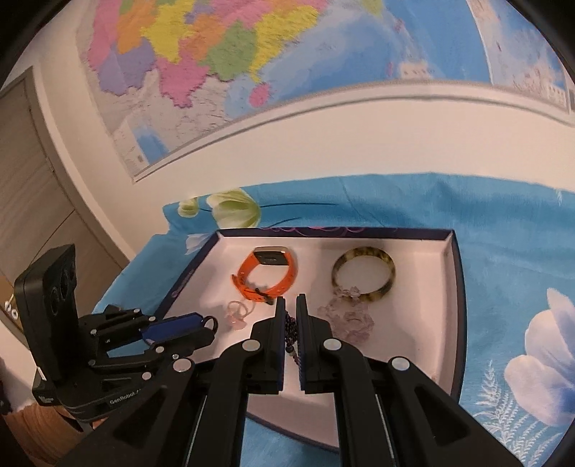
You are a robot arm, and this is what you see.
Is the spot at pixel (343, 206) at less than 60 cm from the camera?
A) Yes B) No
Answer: A
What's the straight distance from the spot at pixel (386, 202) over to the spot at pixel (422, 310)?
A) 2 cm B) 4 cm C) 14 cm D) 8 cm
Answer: C
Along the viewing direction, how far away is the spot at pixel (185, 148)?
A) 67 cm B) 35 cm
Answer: B
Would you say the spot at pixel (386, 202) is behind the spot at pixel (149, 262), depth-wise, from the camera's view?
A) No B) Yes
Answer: A
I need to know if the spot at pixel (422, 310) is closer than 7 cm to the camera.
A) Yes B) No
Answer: B
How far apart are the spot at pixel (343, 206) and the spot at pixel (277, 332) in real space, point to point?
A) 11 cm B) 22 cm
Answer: B
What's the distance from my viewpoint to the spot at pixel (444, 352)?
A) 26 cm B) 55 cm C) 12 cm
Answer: C
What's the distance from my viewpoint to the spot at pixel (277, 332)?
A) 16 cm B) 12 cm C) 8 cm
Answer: C
